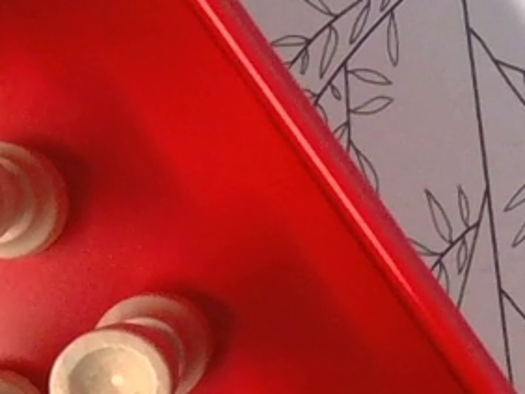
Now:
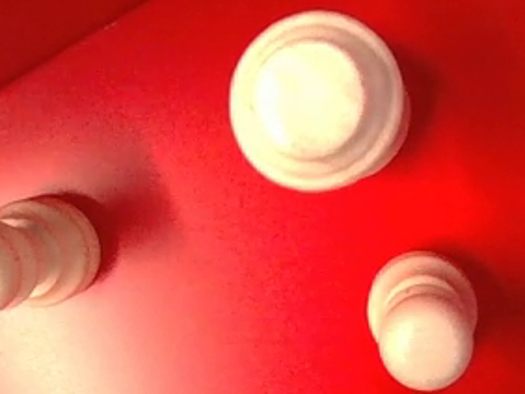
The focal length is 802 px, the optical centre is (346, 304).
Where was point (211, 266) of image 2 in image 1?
out of view
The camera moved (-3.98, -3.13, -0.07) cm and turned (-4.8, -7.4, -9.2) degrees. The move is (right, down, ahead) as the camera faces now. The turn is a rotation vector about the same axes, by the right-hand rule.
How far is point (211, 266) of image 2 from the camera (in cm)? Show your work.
Match in image 1: out of view, so can't triangulate
Depth ≈ 12.0 cm
